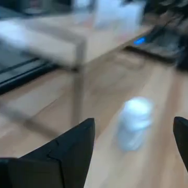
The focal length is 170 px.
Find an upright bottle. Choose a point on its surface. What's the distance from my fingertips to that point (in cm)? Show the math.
Where the fingertips would meet: at (134, 125), depth ≈ 11.0 cm
Upright bottle: at (132, 122), depth ≈ 27.0 cm
Ahead = object depth − fingertip depth = 27.0 − 11.0 = 16.0 cm
Right of the fingertips ≈ 1.2 cm
Down from the fingertips ≈ 2.4 cm
Total distance = √(ahead² + right² + down²) = √(16.0² + 1.2² + 2.4²) = 16.2 cm
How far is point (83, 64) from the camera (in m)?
0.219
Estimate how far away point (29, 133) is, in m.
0.290
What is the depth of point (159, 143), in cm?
33.0
